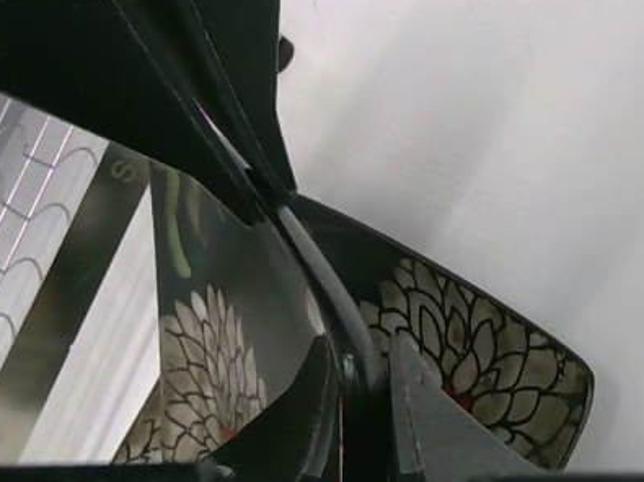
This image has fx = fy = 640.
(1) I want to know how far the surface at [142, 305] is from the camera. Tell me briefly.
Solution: The depth is 405 mm.
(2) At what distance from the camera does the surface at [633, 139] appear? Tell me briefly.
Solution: I'd say 237 mm.
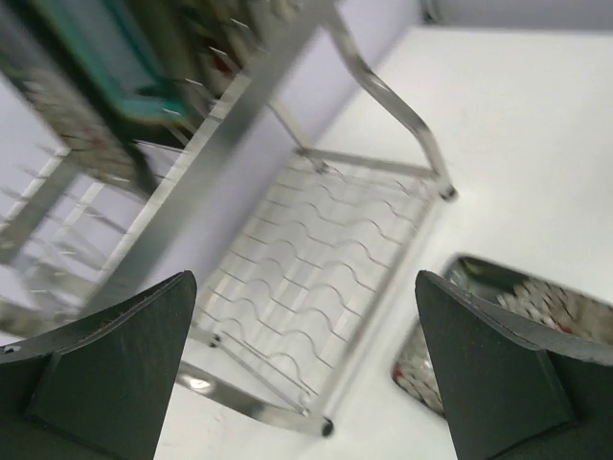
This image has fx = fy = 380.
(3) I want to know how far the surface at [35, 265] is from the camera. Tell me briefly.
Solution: The depth is 419 mm.
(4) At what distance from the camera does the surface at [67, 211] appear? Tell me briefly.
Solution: I'd say 478 mm.
